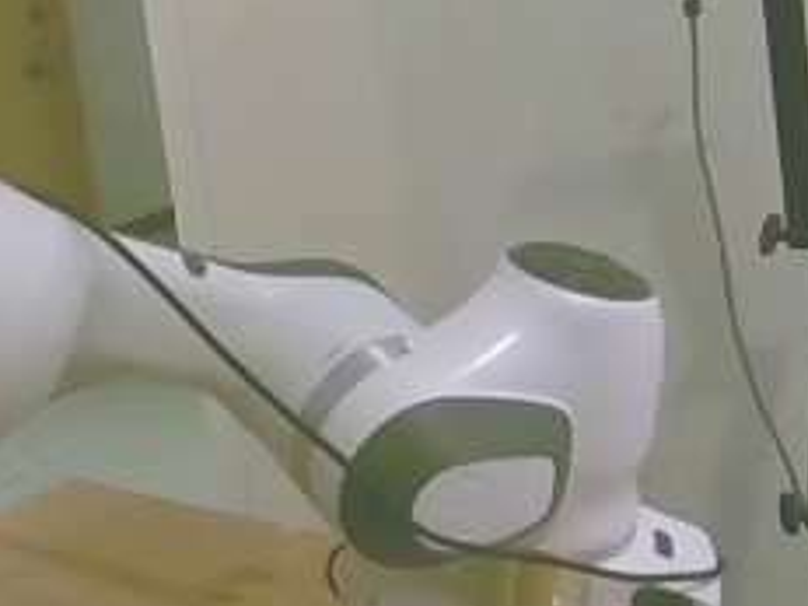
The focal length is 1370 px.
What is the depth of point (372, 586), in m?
0.699
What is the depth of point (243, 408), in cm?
66.3
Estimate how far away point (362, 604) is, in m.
0.704
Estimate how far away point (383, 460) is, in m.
0.567
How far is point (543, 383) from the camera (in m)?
0.593
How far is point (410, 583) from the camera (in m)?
0.695
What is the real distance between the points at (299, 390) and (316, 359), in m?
0.016
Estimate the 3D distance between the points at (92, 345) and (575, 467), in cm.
22.2
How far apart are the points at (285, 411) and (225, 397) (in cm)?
5.3
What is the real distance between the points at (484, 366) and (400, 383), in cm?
3.7
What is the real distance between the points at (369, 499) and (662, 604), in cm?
17.6
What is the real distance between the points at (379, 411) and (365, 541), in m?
0.057
